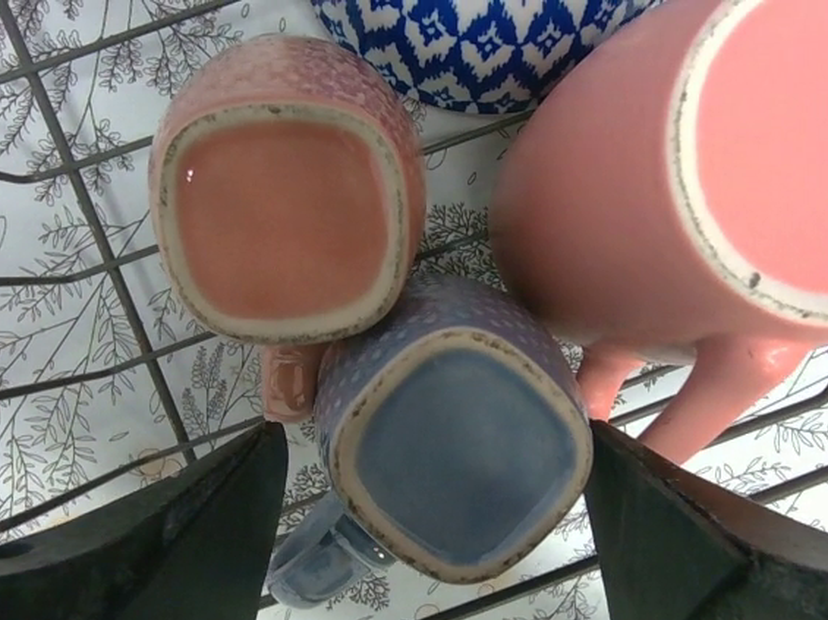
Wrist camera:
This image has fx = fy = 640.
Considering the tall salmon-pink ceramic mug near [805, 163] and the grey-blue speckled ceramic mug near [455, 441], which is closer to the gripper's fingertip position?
grey-blue speckled ceramic mug
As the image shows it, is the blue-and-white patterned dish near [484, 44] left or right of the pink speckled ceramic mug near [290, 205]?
right
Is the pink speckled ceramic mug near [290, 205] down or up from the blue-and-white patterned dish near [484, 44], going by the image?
down
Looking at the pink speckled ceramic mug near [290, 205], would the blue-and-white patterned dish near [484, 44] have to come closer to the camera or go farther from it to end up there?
closer
